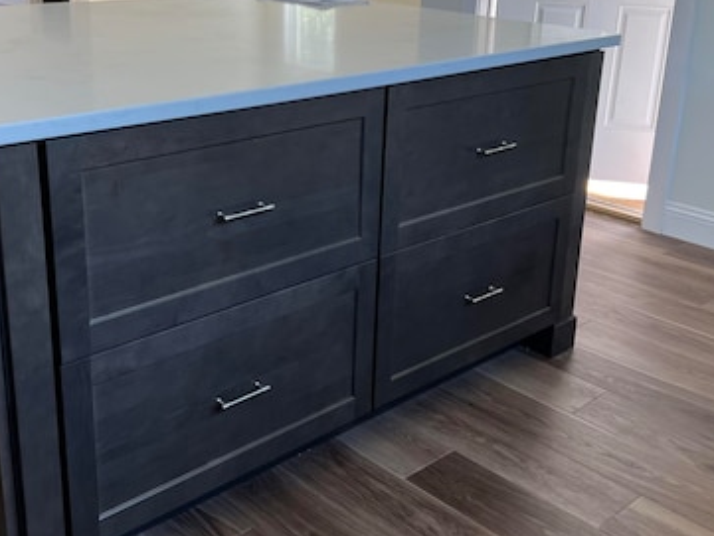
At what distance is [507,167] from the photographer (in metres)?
2.24

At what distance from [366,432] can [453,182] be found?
25.1 inches

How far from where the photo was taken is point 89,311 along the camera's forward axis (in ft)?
4.86

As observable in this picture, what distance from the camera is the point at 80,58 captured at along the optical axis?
1.74 metres

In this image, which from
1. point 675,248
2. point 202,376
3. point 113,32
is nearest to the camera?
point 202,376

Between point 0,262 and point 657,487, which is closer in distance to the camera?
point 0,262

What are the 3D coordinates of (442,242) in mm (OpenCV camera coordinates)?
(195, -60, 2120)

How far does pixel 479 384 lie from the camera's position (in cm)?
249

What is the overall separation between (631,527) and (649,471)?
8.9 inches

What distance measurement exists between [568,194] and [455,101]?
1.97ft

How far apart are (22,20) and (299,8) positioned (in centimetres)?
78

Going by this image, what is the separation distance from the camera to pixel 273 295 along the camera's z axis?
1.78m

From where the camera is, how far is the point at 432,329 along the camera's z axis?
2211mm

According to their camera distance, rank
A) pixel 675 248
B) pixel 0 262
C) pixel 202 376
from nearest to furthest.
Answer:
1. pixel 0 262
2. pixel 202 376
3. pixel 675 248

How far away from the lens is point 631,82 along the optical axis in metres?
3.87

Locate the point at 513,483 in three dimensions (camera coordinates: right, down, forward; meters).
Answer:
(0.34, 0.47, 2.07)

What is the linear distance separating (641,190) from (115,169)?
3.18 metres

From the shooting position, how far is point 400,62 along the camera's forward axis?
6.12 ft

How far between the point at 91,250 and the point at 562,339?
5.24 feet

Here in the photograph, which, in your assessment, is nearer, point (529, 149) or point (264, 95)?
point (264, 95)

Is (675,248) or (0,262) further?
(675,248)

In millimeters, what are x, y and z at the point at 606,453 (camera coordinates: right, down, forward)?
(584, 434, 2203)

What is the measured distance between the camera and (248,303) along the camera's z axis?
1.73 m
